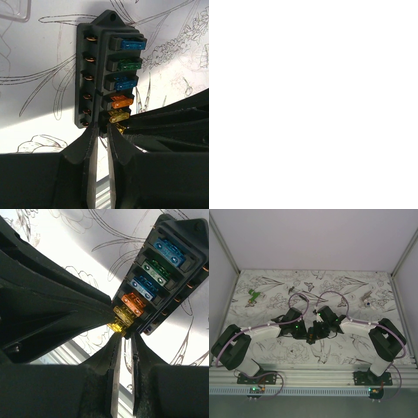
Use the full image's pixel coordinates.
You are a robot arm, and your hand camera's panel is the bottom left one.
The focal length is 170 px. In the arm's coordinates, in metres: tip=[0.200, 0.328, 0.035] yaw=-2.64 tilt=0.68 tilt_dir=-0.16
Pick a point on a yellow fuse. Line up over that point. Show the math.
Yellow fuse: at (123, 320)
Going straight down, the gripper lands at: (122, 333)
Gap right in the picture ≈ 0.001 m
Gap up in the picture ≈ 0.015 m
Picture right, in the arm's axes = (cos(yaw), sin(yaw)) = (cos(-2.64), sin(-2.64)) = (-0.877, -0.481)
Picture up, in the arm's axes = (-sin(yaw), cos(yaw)) = (0.481, -0.877)
Move = gap right * picture right + gap up * picture up = 0.001 * (-0.877, -0.481) + 0.015 * (0.481, -0.877) = (0.006, -0.014) m
New position = tip + move = (0.200, 0.328) + (0.006, -0.014) = (0.206, 0.314) m
Distance to move = sqrt(0.006^2 + (-0.014)^2) = 0.015 m
Lined up before moving (within 0.02 m)? 0.015 < 0.02, so yes
